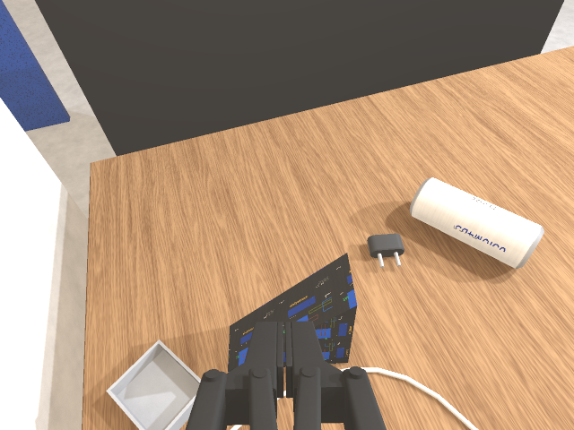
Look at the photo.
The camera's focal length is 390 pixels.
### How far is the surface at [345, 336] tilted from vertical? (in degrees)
0

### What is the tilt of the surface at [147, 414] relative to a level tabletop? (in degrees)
0

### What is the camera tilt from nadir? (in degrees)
40

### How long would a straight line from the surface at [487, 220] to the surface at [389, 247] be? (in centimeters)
10.7

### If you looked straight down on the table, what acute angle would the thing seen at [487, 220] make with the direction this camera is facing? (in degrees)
46

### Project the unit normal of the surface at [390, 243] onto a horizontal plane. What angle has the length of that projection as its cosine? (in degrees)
89

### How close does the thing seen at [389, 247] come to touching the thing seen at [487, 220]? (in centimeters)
3.3

